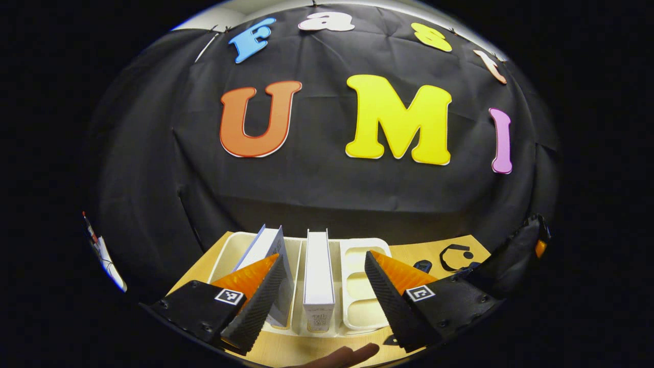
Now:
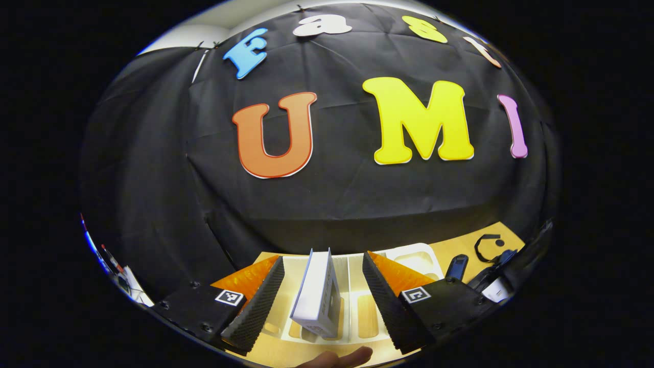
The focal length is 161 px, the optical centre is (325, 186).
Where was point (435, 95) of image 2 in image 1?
[419, 98]
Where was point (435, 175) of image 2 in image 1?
[405, 175]
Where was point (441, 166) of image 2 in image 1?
[413, 168]
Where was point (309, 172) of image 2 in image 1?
[281, 156]
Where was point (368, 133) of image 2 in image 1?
[343, 125]
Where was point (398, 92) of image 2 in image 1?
[381, 91]
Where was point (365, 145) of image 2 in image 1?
[339, 136]
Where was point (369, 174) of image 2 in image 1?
[338, 165]
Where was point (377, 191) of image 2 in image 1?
[343, 182]
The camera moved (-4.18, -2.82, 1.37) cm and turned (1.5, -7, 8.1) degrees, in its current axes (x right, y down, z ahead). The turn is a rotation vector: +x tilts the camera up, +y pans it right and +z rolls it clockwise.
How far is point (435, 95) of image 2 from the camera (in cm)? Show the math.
Same point in image 1: (419, 98)
Lens distortion: too large to triangulate
Depth ≈ 32.7 cm
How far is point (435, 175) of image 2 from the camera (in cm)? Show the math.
Same point in image 1: (405, 175)
Lens distortion: too large to triangulate
Depth ≈ 40.6 cm
